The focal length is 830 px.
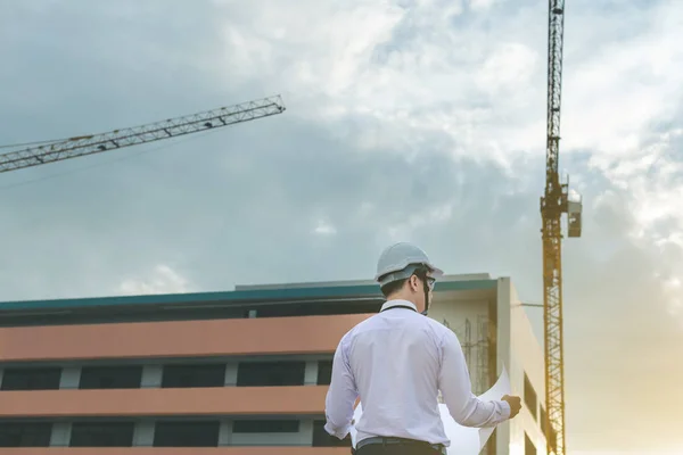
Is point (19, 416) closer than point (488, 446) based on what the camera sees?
No

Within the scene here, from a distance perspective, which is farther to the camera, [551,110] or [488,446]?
[551,110]

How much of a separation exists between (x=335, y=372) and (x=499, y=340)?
109 ft

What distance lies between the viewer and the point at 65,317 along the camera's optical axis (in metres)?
44.6

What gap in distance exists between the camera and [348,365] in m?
3.23

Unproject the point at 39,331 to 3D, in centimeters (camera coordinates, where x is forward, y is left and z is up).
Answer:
(4119, 1500, -517)

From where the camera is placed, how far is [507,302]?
36.1 metres

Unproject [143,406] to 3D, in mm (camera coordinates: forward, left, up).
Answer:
(38500, 9160, -8315)

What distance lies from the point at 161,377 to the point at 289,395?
7046mm

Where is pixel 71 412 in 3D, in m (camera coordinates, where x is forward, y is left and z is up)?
(39.34, 12.81, -8.77)

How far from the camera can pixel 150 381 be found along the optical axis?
39656 mm

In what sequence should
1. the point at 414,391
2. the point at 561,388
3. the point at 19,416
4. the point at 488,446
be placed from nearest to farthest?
the point at 414,391, the point at 488,446, the point at 19,416, the point at 561,388

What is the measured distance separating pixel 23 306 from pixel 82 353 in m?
6.35

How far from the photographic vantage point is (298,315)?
133 ft

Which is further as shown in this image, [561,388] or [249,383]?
[561,388]

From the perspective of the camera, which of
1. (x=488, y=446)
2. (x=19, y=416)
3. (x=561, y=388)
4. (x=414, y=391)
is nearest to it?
(x=414, y=391)

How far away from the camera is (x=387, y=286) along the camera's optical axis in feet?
10.5

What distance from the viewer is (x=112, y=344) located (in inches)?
1571

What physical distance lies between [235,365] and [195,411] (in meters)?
2.81

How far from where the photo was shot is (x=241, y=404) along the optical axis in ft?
122

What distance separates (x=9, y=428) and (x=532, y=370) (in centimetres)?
2826

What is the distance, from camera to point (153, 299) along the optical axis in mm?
42219

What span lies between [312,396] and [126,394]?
915 centimetres
